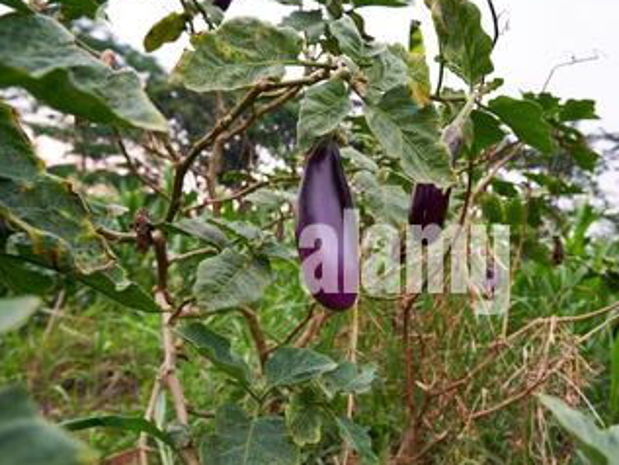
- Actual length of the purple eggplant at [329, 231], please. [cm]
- around 14.7 cm
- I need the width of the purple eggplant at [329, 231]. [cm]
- around 5.3 cm
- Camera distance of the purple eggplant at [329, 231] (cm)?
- around 97.7 cm
